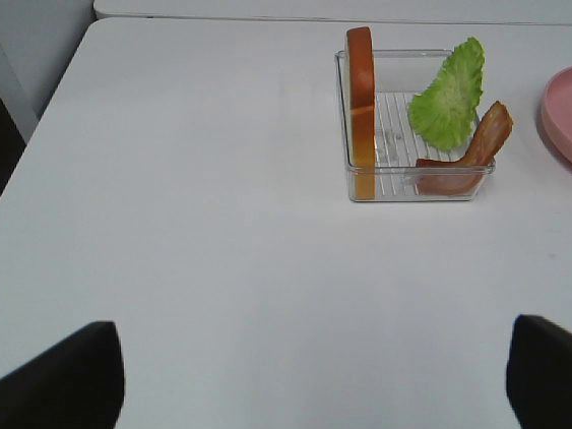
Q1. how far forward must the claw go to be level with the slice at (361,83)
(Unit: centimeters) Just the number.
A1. 31.7

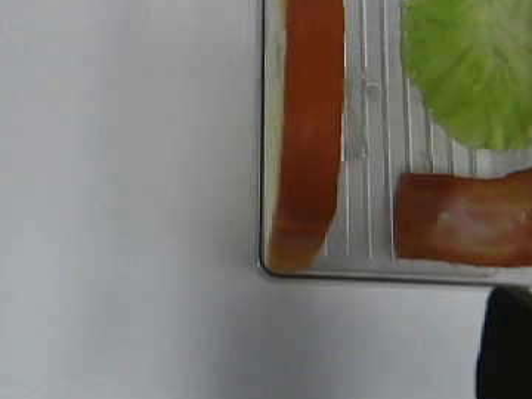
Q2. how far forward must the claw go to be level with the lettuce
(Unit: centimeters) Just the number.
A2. 25.5

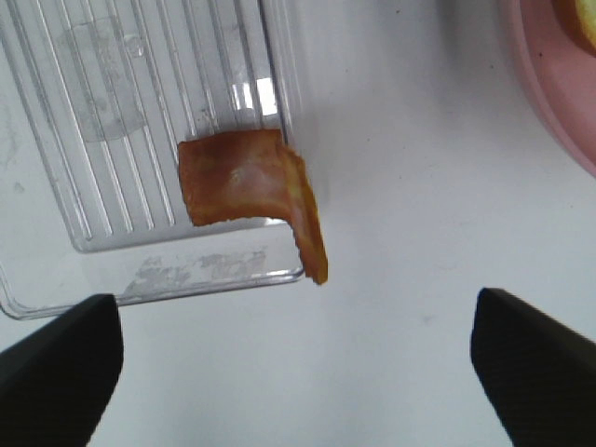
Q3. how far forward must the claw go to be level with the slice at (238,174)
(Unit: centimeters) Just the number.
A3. 10.7

